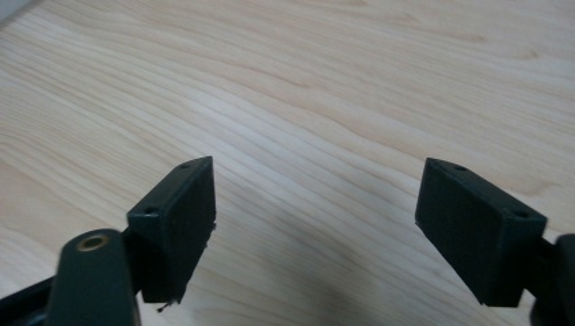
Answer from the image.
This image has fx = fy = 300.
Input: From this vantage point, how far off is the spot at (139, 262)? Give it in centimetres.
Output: Roughly 6.7 centimetres
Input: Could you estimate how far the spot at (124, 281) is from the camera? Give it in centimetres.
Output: Roughly 5.2 centimetres
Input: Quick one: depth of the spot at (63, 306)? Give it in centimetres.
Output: Roughly 4.7 centimetres
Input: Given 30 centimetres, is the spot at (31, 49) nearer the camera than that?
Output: Yes
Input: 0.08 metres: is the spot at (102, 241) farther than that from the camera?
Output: No
